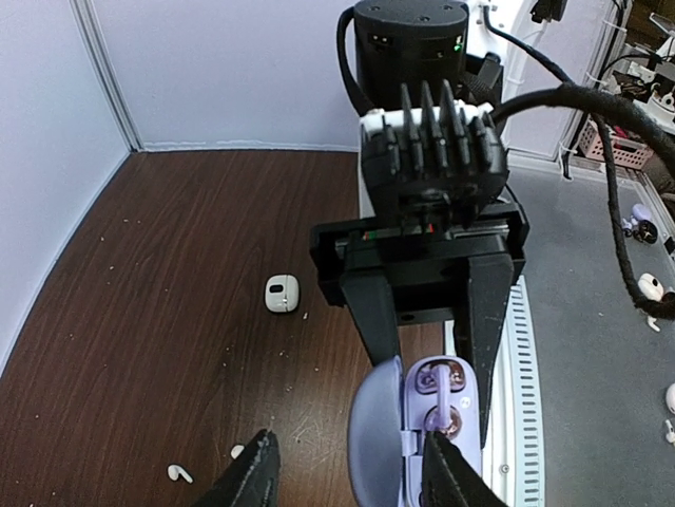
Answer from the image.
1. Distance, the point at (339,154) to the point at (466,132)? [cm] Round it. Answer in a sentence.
The distance from the point at (339,154) to the point at (466,132) is 63 centimetres.
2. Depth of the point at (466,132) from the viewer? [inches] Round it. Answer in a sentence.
The z-distance from the camera to the point at (466,132) is 3 inches.
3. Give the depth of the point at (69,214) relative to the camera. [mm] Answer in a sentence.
The range from the camera to the point at (69,214) is 584 millimetres.
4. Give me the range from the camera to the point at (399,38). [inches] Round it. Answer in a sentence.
In camera coordinates, the point at (399,38) has a depth of 5 inches.
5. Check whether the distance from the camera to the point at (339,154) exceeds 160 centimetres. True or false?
false
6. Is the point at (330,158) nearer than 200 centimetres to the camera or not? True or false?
true
